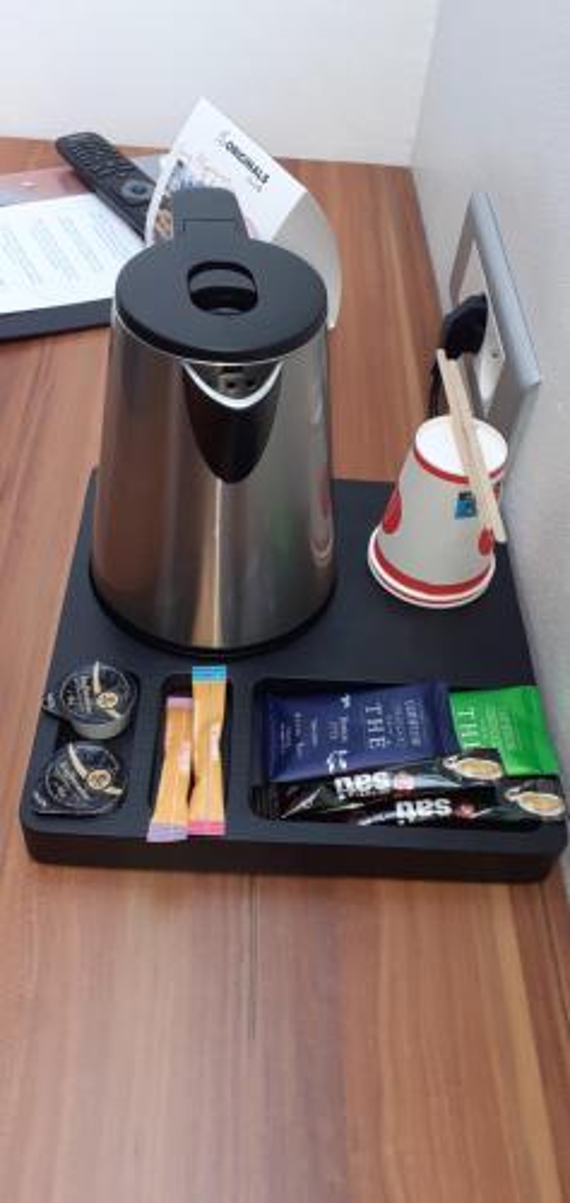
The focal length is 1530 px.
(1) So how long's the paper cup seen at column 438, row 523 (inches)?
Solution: 3.6
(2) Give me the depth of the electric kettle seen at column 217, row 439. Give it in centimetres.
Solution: 64.6
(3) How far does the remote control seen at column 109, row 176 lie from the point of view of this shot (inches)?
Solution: 41.5
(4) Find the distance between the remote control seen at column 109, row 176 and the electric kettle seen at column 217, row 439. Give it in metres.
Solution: 0.475
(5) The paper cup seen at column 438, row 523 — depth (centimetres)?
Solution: 72.7
